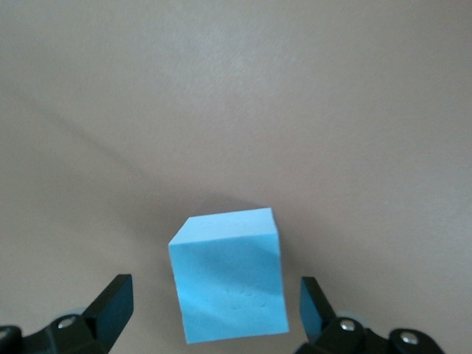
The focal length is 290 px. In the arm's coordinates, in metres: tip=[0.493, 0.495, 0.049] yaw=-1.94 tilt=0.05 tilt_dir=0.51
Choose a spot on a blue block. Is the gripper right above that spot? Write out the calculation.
Blue block: pixel (230, 274)
Where the gripper would land: (219, 282)
Offset right in the image ≈ 0.007 m
Offset up in the image ≈ 0.007 m
Image right, in the arm's axes = (cos(yaw), sin(yaw)) = (cos(-1.94), sin(-1.94)) = (-0.361, -0.933)
Image up, in the arm's axes = (-sin(yaw), cos(yaw)) = (0.933, -0.361)
Move = offset right × image right + offset up × image up = 0.007 × (-0.361, -0.933) + 0.007 × (0.933, -0.361) = (0.004, -0.009) m
New position = tip + move = (0.493, 0.495) + (0.004, -0.009) = (0.497, 0.486) m
Length of the move = √(0.004² + (-0.009)²) = 0.010 m
Lined up (within 0.02 m)? 0.010 < 0.02, so yes
